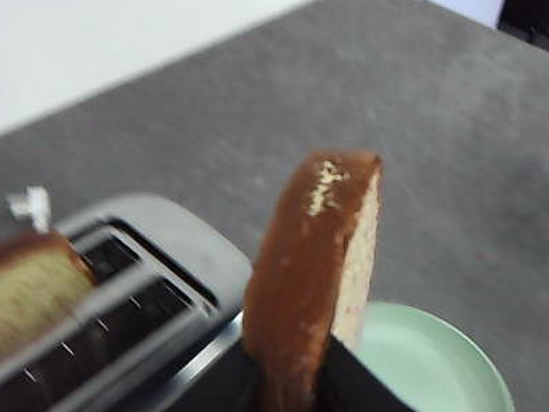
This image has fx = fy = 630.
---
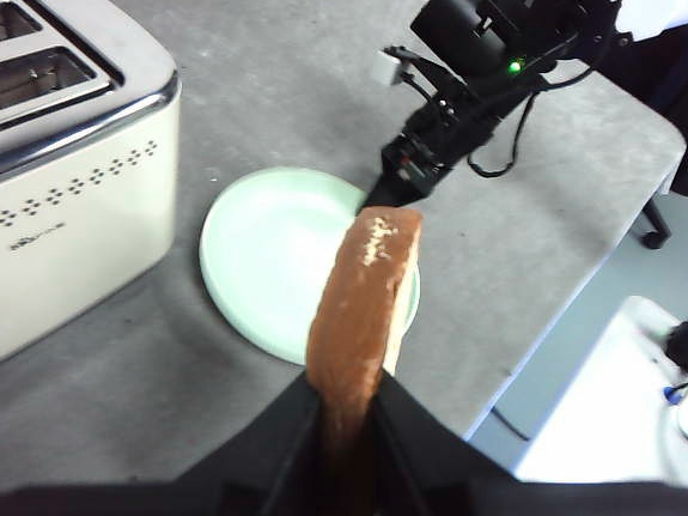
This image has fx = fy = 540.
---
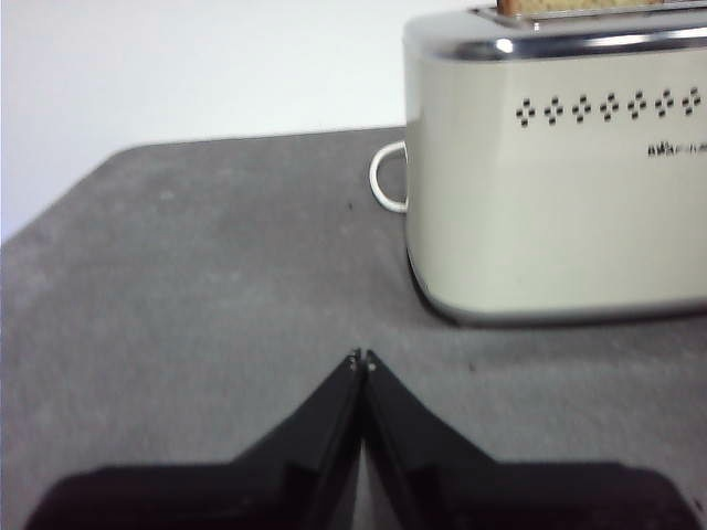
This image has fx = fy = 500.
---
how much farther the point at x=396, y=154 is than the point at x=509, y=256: 34.3 cm.
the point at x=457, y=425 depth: 26.7 cm.
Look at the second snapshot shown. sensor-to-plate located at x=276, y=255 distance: 49.7 cm.
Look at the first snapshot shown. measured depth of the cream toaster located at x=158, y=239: 43.2 cm.
